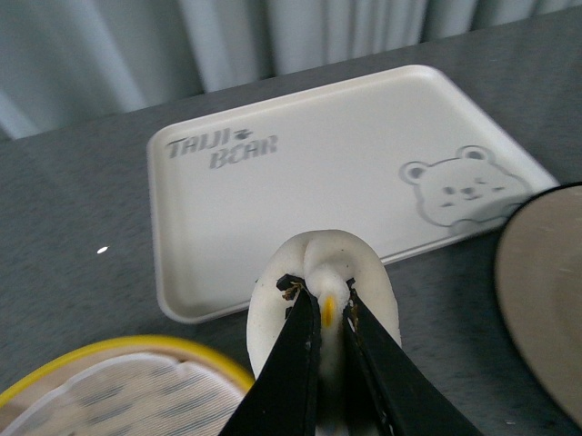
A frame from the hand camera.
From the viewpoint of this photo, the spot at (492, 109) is 44.0 cm away.
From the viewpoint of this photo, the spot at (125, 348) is 23.2 cm away.
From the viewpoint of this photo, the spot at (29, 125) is 48.8 cm away.
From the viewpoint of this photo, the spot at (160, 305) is 30.0 cm away.
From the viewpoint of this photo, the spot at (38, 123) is 49.3 cm away.
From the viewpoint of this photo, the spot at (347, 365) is 8.1 cm away.
